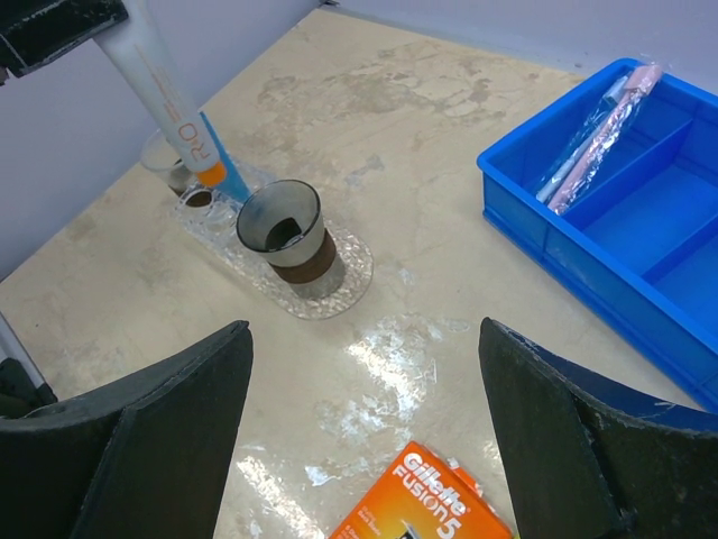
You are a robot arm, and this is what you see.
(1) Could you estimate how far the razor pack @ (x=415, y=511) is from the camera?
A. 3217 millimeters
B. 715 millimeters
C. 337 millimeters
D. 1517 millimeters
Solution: C
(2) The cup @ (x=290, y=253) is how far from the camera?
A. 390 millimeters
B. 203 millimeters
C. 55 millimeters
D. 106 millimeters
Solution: A
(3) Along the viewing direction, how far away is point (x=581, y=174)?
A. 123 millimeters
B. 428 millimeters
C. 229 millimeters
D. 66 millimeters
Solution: B
